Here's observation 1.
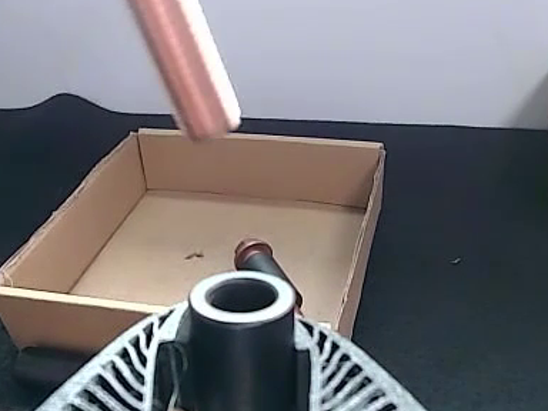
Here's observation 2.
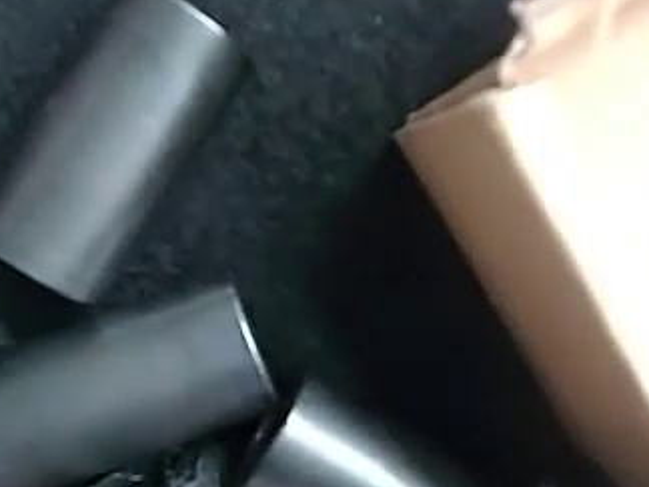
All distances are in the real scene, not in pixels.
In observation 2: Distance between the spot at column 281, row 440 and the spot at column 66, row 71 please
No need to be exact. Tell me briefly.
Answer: ~5 cm
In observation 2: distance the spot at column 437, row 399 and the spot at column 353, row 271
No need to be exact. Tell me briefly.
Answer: approx 2 cm
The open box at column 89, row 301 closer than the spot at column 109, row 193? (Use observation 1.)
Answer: yes
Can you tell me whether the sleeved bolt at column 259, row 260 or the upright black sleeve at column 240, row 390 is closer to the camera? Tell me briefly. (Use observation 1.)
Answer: Going with the upright black sleeve.
